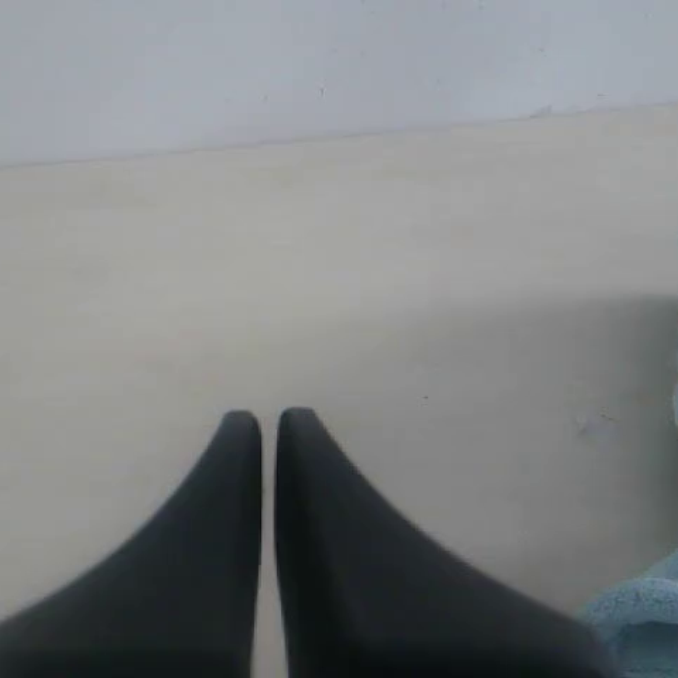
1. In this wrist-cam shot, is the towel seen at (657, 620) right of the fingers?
yes
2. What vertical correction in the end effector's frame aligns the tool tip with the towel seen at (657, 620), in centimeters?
down: 11.1
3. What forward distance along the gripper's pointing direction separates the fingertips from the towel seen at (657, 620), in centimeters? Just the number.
8.5
